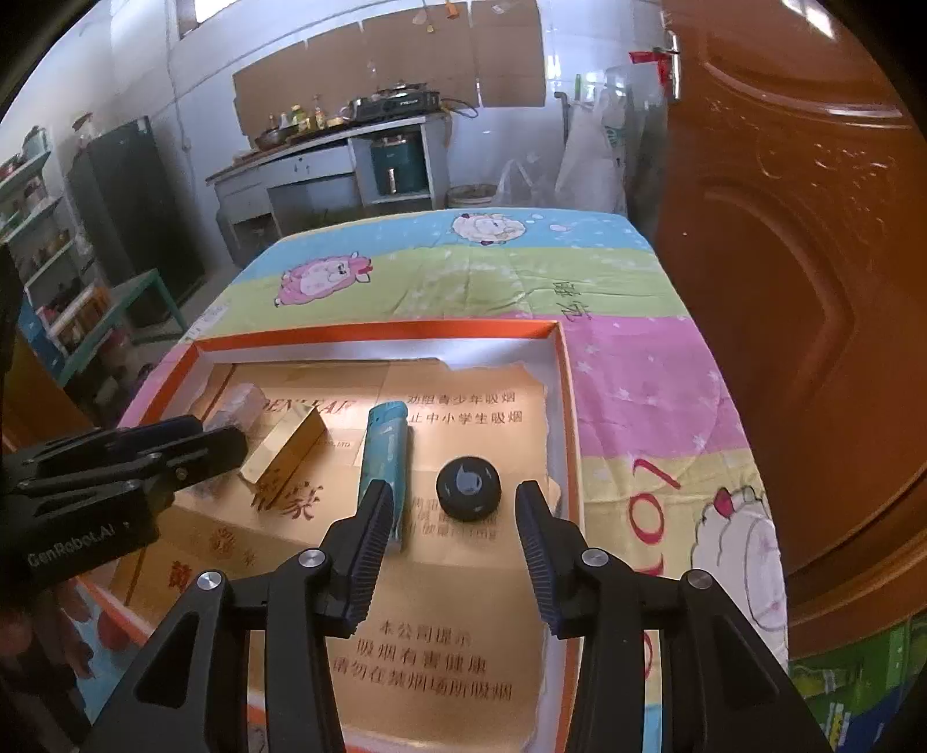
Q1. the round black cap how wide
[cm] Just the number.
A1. 2.9

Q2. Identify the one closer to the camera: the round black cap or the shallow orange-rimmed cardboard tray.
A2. shallow orange-rimmed cardboard tray

